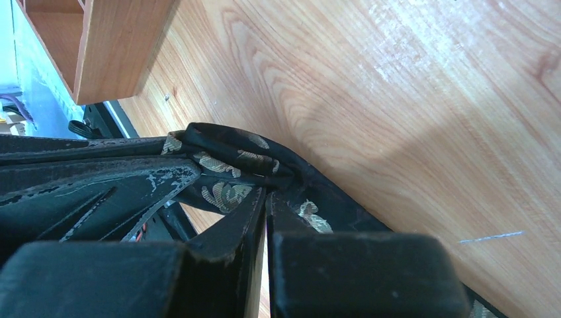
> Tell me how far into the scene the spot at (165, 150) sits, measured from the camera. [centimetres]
12.7 centimetres
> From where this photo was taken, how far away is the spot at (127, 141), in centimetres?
12.3 centimetres
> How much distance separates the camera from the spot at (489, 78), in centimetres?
9.8 centimetres
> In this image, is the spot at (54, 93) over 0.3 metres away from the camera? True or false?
true
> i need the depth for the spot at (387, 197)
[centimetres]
13.6 centimetres
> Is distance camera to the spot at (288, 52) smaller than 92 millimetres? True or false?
false
